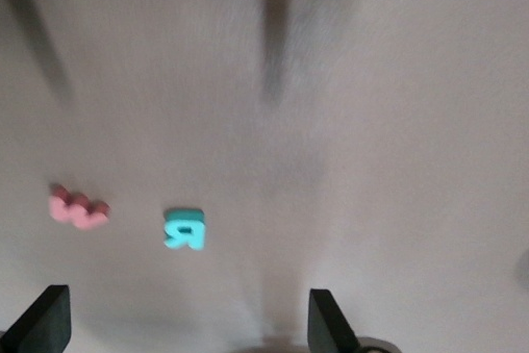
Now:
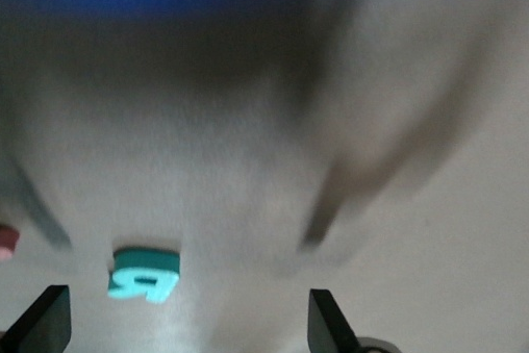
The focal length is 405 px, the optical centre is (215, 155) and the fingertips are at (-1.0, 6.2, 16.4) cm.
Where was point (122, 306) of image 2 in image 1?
[177, 256]
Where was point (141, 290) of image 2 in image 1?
[184, 238]
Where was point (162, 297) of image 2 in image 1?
[200, 243]
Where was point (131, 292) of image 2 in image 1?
[179, 241]
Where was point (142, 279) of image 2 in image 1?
[182, 229]
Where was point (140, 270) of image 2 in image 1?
[179, 222]
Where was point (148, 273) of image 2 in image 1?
[184, 223]
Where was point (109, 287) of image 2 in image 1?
[165, 238]
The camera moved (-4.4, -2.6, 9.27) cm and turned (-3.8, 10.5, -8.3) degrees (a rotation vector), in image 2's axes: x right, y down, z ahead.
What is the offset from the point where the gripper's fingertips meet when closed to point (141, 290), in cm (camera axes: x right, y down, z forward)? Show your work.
Match in image 1: (184, 238)
Lens distortion: small
With the camera's turn undone = (184, 238) rotated by (3.8, -10.5, 8.3) degrees = (98, 202)
Parallax in y = 202 − 290 = -88 px
Pixels from centre = 202 − 155 = 47 px
Depth = (focal length × move down − pixels from centre × move ahead) ÷ parallax = (405 × (-2.6) − 47 × 9.27) ÷ (-88) = (-1053 − 435.69) ÷ (-88) = -1488.69 ÷ (-88) = 16.9 cm
Right of the camera = (x − centre x) × depth ÷ focal length = (141 − 215) × 16.9 ÷ 405 = -3.1 cm
Down from the camera = (y − centre y) × depth ÷ focal length = (290 − 155) × 16.9 ÷ 405 = 5.6 cm
Offset = (right, down, depth) − fingertips = (-3.1, 5.6, 16.9) − (-1.0, 6.2, 16.4) = (-2.1, -0.6, 0.5) cm
Between the fingers? maybe
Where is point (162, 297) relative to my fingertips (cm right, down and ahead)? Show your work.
Match in image 1: (200, 243)
Lens distortion: small
With the camera's turn undone = (200, 243) rotated by (3.8, -10.5, 8.3) degrees = (114, 209)
Parallax in y = 209 − 297 = -88 px
Pixels from centre = 209 − 155 = 54 px
Depth = (focal length × move down − pixels from centre × move ahead) ÷ parallax = (405 × (-2.6) − 54 × 9.27) ÷ (-88) = (-1053 − 500.58) ÷ (-88) = -1553.58 ÷ (-88) = 17.7 cm
Right of the camera = (x − centre x) × depth ÷ focal length = (162 − 215) × 17.7 ÷ 405 = -2.3 cm
Down from the camera = (y − centre y) × depth ÷ focal length = (297 − 155) × 17.7 ÷ 405 = 6.2 cm
Offset = (right, down, depth) − fingertips = (-2.3, 6.2, 17.7) − (-1.0, 6.2, 16.4) = (-1.3, 0.0, 1.3) cm
Between the fingers? maybe
